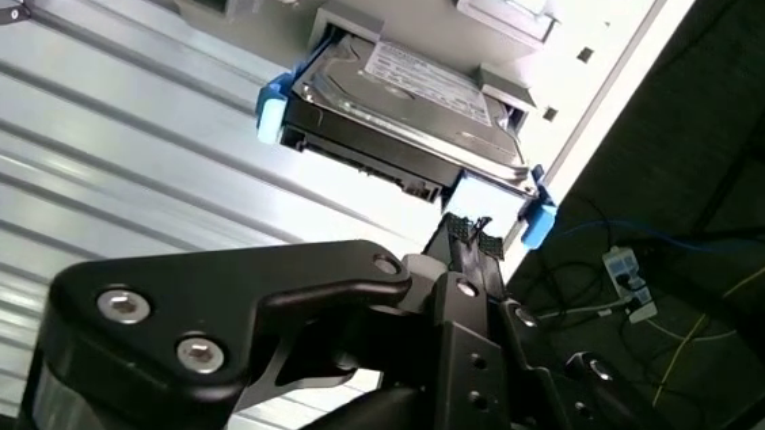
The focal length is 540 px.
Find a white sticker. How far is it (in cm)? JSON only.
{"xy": [394, 64], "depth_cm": 25.8}
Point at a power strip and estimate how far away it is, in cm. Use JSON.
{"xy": [619, 261], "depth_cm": 132.9}
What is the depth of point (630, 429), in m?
0.11
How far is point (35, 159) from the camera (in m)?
0.36
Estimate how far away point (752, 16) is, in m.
1.03
